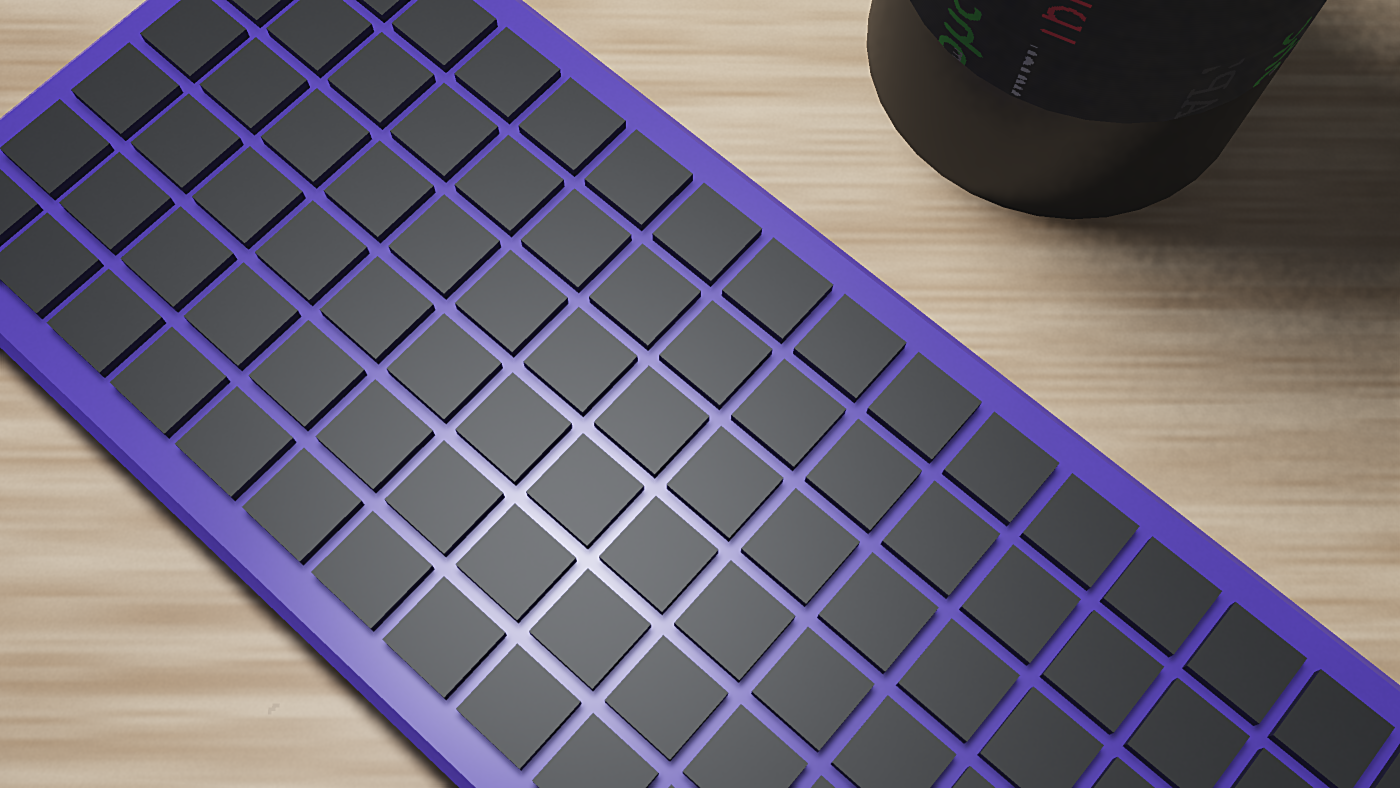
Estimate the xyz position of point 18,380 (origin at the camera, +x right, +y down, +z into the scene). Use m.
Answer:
(-0.141, -0.003, 0.303)

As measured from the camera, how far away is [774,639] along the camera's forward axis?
27.0cm

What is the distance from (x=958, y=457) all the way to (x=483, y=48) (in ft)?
0.438

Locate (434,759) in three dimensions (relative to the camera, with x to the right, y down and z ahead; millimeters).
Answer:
(-48, 66, 265)

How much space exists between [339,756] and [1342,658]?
190mm

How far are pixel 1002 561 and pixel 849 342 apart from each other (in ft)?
0.172

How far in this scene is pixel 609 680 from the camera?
27.0 cm

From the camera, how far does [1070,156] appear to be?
0.975ft

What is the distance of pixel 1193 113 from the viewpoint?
0.933 feet

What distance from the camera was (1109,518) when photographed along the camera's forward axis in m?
0.279

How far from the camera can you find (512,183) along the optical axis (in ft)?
0.993

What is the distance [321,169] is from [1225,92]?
0.181m

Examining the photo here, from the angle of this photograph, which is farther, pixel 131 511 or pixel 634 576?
pixel 131 511

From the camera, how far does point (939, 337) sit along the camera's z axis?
0.295 metres

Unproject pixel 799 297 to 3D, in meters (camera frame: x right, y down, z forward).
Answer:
(0.020, -0.019, 0.295)

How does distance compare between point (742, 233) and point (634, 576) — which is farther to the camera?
point (742, 233)

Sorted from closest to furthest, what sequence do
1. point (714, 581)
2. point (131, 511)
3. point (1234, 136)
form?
1. point (714, 581)
2. point (131, 511)
3. point (1234, 136)

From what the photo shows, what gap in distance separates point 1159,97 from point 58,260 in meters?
0.219

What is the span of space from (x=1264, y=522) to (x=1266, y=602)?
25 mm

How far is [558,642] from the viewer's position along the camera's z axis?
0.269 m

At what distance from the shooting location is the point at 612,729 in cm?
26.7

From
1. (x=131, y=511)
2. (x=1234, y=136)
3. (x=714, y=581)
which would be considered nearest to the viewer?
(x=714, y=581)

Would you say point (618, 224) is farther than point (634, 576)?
Yes
